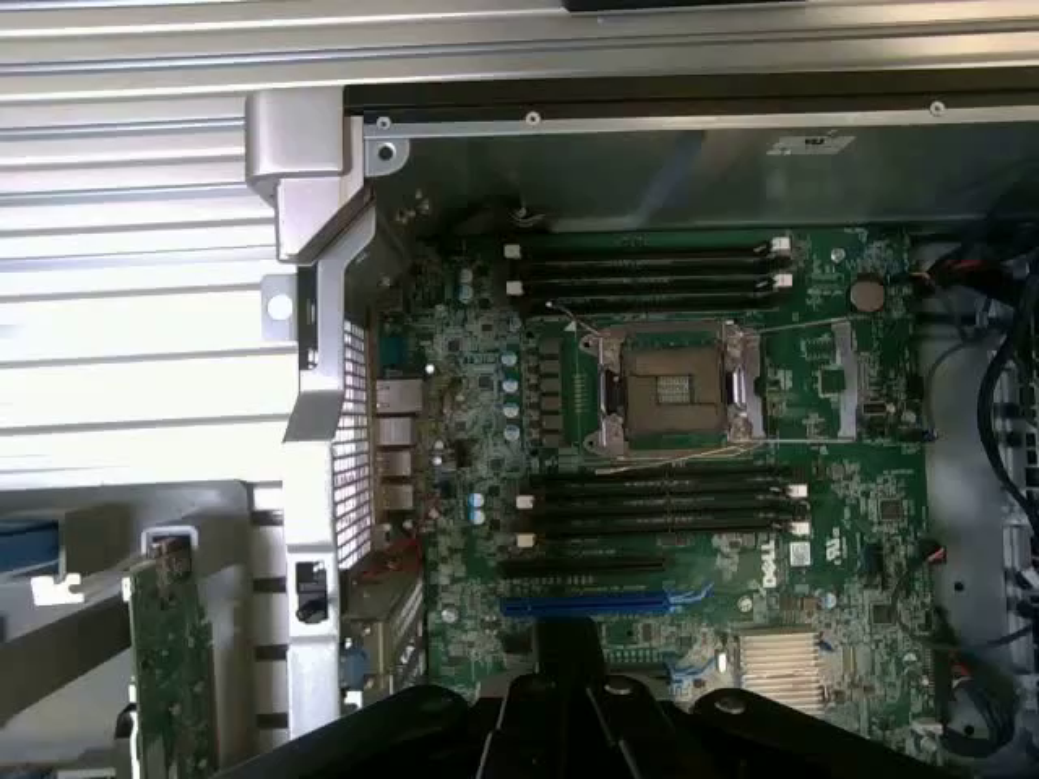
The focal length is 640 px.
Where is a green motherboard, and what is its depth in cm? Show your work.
Location: (582, 445)
Endpoints: (415, 503), (926, 492)
Apparent span = sqrt((926 - 415)**2 + (503 - 492)**2) = 511 px
True span ~ 29.0 cm
Distance from the camera = focal length * true span / apparent span = 640 * 29.0 / 511 = 36.3 cm
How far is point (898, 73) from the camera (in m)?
0.215
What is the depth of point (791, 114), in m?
0.214
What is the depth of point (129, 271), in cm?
38.2
